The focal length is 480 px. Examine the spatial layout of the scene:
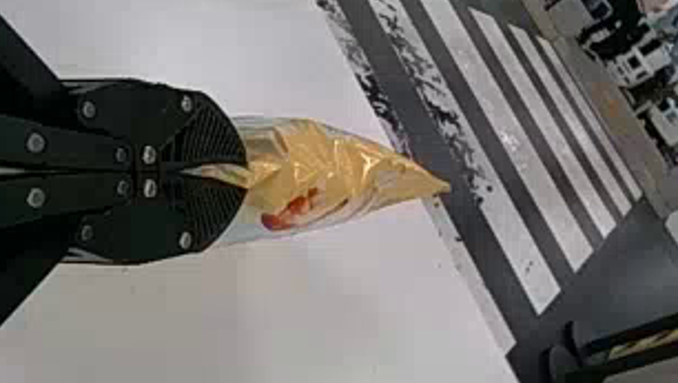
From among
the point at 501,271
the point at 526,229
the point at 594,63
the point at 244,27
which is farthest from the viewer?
the point at 594,63

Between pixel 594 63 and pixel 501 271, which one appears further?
pixel 594 63

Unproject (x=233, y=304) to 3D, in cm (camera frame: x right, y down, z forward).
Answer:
(-8.1, 8.8, 39.2)

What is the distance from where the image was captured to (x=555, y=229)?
116.21 inches

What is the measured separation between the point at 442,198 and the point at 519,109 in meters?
1.83

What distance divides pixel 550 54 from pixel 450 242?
4339 mm

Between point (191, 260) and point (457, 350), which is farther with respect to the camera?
point (457, 350)

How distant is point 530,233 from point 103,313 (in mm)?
2659

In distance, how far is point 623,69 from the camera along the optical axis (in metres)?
7.74

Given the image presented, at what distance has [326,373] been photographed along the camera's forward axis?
0.42 metres

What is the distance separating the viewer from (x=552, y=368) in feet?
6.84

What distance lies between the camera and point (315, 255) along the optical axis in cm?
47.0

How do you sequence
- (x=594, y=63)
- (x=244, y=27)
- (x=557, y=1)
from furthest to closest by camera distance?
(x=594, y=63) > (x=557, y=1) > (x=244, y=27)

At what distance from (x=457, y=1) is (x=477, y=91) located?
1.17 metres

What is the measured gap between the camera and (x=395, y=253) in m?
0.55

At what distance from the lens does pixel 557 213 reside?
3.10 meters

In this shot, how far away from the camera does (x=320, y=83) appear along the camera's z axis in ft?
2.00

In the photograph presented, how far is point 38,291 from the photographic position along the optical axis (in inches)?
12.34

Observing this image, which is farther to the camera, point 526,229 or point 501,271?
point 526,229

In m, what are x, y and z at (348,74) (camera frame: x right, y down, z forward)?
(0.015, -0.163, 0.664)

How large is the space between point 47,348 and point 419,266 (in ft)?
1.22

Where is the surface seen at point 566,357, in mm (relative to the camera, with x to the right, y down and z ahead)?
(1068, 785, 2185)

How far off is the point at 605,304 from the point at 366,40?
2228 millimetres
